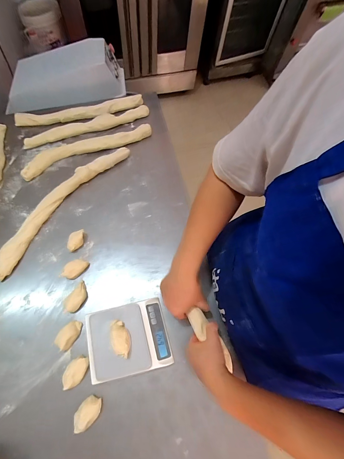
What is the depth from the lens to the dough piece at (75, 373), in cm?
49.2
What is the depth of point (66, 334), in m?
0.51
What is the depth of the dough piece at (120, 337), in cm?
48.5
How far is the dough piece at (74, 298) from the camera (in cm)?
55.5
